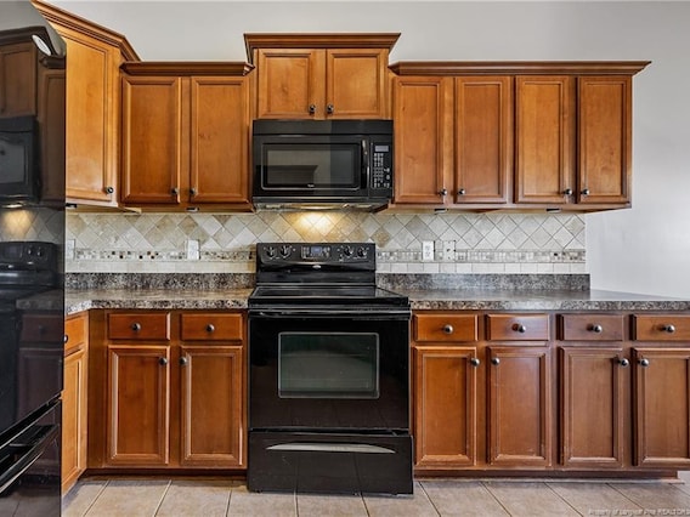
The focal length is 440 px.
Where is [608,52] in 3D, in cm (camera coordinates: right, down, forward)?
(169, -133, 292)

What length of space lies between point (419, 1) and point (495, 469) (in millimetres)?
2773

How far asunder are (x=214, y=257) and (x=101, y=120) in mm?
973

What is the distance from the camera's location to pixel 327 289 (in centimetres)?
257

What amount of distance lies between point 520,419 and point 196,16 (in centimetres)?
301

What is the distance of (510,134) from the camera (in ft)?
8.12

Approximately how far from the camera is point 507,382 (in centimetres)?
217

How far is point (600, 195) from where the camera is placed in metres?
2.50

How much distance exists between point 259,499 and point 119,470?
2.34 feet

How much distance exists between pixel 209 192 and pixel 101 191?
0.56 metres

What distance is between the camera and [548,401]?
2169 millimetres

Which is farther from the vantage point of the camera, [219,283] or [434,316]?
[219,283]

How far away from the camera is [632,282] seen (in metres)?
2.89

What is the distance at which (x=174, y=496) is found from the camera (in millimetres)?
2024

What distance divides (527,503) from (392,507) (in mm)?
622

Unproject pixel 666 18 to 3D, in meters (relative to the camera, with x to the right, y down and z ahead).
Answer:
(2.06, -1.54, 2.92)

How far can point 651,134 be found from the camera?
2889 millimetres

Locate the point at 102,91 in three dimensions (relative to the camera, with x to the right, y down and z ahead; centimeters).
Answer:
(-128, -88, 231)

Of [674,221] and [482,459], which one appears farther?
[674,221]

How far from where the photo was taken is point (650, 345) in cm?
217

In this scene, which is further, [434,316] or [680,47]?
[680,47]
